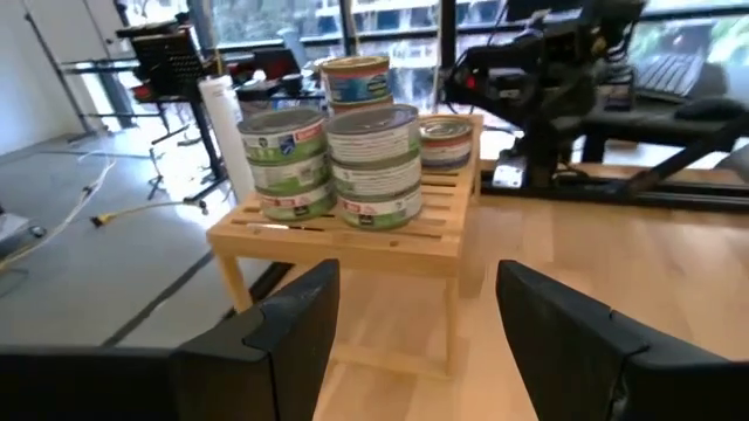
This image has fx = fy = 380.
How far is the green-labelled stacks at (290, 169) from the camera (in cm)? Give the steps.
True size ≈ 11.0 cm
Edges: (279, 111), (300, 218)
Size in the image = √((300 − 279)² + (218 − 111)²) = 109 px
Distance from the camera = focal length × true size ÷ size in the image = 380 × 11.0 ÷ 109 = 38.3 cm
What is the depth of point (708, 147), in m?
0.564
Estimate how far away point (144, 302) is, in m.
1.925
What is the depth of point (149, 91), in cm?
236.9
